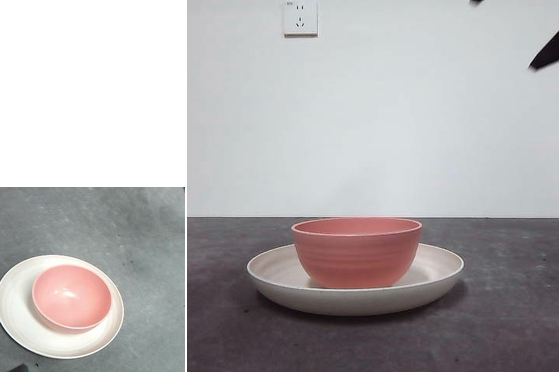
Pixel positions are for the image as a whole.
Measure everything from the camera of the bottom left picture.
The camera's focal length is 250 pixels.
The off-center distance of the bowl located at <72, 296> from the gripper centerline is 9.1 cm to the left.
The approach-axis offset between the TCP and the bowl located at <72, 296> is 31.9 cm.
